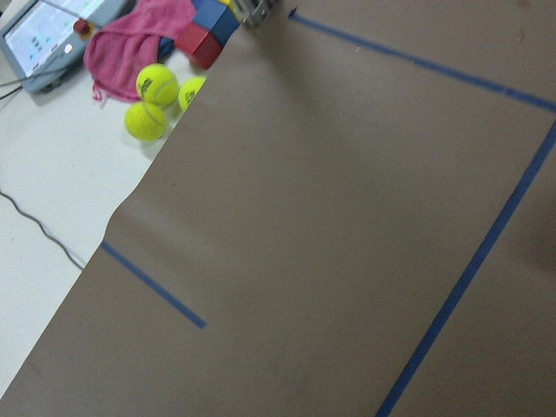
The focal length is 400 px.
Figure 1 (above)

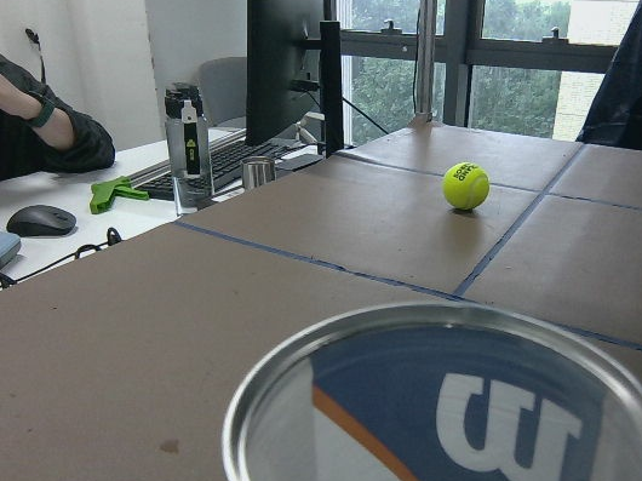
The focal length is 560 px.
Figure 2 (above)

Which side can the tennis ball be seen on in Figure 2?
Right
